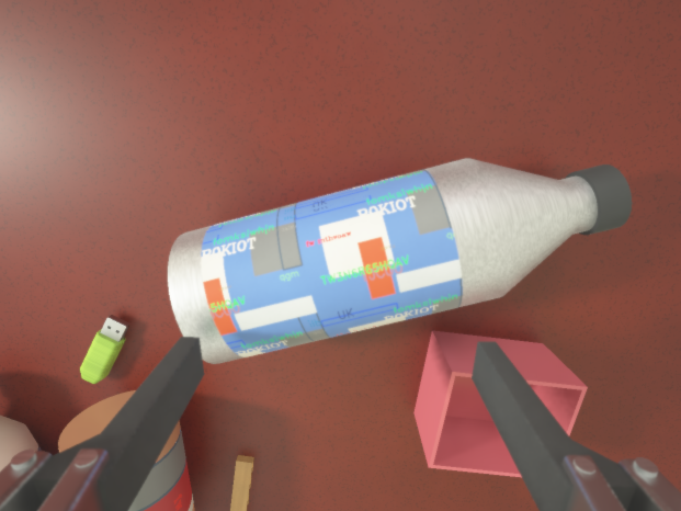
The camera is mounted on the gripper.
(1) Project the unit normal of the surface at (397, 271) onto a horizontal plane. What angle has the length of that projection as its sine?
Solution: 1 deg
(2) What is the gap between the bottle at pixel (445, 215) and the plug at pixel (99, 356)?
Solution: 66 mm
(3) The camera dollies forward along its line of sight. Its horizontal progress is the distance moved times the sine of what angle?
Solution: 16 deg
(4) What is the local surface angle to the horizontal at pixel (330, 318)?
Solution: 24 deg
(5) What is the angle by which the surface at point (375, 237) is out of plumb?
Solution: 61 deg
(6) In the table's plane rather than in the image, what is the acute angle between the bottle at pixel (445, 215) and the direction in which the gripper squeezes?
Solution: 16 deg
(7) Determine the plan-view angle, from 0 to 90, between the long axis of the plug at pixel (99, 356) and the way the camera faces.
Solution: 30 deg
